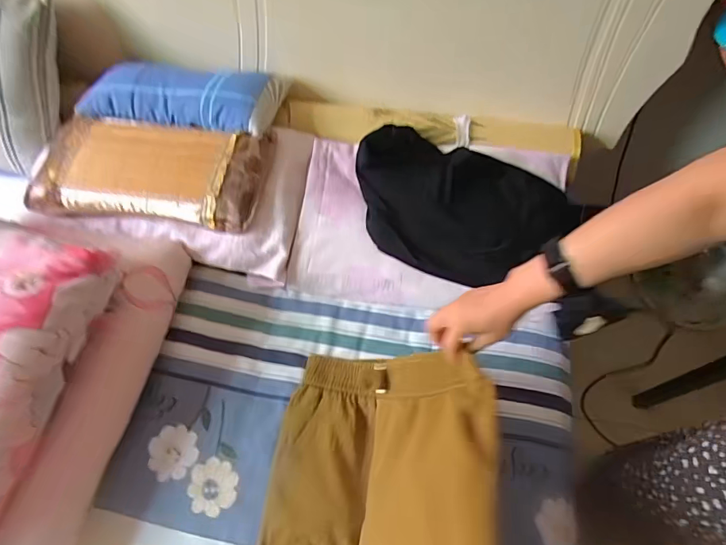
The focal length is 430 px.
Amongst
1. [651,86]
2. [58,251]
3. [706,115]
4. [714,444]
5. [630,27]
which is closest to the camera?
[714,444]

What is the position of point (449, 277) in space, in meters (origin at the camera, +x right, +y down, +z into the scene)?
(0.148, 0.009, 0.730)

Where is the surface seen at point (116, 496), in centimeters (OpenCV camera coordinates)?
(-35.4, 32.2, 61.2)

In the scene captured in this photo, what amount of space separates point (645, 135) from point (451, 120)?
1.661ft

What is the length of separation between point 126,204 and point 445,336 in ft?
1.976

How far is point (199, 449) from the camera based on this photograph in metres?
0.637

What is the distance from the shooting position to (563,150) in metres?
0.923

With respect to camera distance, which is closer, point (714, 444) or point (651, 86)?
point (714, 444)

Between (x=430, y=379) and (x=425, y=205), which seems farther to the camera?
(x=425, y=205)

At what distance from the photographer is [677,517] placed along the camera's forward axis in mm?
552

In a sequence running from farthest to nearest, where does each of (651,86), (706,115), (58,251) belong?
1. (706,115)
2. (651,86)
3. (58,251)

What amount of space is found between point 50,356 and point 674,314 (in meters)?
1.473

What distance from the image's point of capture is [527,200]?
2.508ft

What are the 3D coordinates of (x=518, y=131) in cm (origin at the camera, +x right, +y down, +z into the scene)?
(32.5, -29.4, 89.4)

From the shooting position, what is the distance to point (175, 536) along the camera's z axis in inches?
23.08

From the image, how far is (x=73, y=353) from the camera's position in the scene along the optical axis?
1.876 ft

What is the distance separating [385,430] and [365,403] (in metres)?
0.070

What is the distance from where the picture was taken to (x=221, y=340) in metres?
0.727

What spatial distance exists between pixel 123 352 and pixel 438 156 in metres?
0.622

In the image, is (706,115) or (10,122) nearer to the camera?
(10,122)

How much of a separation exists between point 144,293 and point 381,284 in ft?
1.279

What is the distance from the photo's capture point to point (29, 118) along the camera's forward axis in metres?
0.851

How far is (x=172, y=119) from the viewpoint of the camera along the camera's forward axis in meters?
0.838
